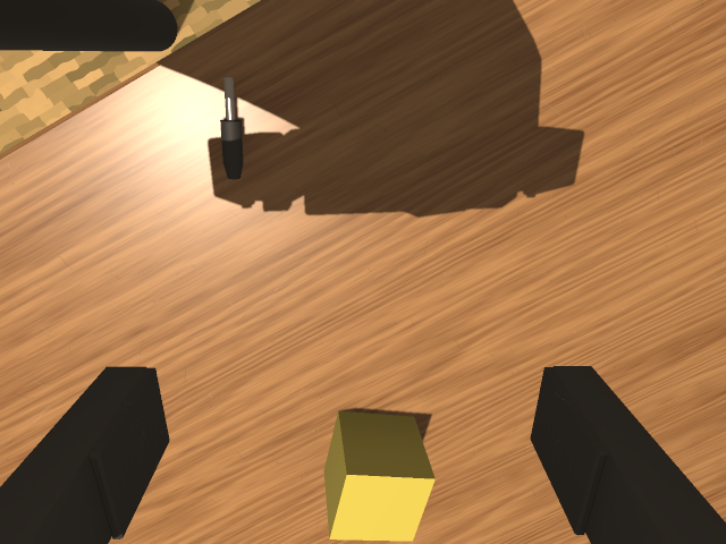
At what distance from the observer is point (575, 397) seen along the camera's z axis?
9.7cm

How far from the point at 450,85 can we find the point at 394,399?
0.183 metres

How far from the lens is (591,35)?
0.223 m

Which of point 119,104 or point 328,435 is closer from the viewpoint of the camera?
point 119,104

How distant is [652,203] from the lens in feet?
0.865

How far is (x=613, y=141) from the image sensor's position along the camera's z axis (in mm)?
245

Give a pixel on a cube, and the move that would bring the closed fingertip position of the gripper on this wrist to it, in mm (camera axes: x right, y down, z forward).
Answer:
(376, 477), offset (10, 79, 143)

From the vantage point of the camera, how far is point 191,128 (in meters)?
0.216

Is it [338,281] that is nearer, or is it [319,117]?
[319,117]

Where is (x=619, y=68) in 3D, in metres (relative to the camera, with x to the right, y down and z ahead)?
(0.124, -0.098, 0.231)

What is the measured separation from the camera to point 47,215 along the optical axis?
8.78 inches

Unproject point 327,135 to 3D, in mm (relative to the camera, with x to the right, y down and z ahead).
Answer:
(-17, -64, 225)

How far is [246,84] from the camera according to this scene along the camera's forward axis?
21.1cm

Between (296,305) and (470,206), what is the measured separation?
10.6cm

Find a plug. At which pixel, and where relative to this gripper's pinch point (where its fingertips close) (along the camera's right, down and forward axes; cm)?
[231, 135], offset (-5.5, -9.1, 10.0)

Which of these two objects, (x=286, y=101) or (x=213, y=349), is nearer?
(x=286, y=101)

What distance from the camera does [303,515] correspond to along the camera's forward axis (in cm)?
32.7

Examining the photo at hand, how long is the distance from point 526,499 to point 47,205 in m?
0.357

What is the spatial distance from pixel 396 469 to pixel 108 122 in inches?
8.75
